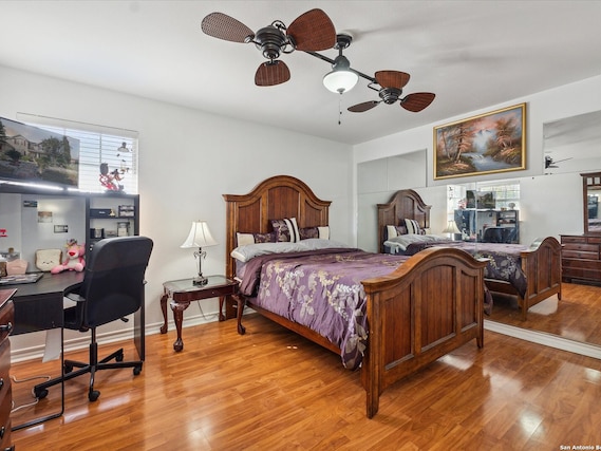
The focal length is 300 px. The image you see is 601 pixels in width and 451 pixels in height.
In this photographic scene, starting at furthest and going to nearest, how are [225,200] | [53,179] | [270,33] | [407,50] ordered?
[225,200] > [53,179] > [407,50] > [270,33]

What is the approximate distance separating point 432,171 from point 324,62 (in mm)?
2186

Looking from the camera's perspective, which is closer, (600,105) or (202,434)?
(202,434)

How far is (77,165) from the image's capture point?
2966 millimetres

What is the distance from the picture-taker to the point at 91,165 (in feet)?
10.3

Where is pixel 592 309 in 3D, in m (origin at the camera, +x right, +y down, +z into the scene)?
(2.84, 0.82, 2.78)

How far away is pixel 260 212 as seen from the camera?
4.08 meters

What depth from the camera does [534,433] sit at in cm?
165

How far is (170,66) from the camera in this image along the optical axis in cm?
261

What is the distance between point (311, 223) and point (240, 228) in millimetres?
1163

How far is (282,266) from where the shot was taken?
9.73 feet

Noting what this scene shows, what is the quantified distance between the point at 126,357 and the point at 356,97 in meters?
3.41

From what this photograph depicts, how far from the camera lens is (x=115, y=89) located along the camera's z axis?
10.3 ft

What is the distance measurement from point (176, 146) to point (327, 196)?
2.36 meters

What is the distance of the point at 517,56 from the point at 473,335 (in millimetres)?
2394

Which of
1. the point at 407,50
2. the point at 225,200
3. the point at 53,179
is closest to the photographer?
the point at 407,50

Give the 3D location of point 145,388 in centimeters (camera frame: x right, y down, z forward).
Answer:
(-114, 120, 225)

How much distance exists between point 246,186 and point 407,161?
7.62ft

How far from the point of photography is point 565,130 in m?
2.83

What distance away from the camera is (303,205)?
14.8 feet

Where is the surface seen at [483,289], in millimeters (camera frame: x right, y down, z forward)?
(1726, 607, 2737)

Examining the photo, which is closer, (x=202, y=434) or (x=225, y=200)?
(x=202, y=434)

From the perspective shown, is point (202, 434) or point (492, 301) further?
point (492, 301)
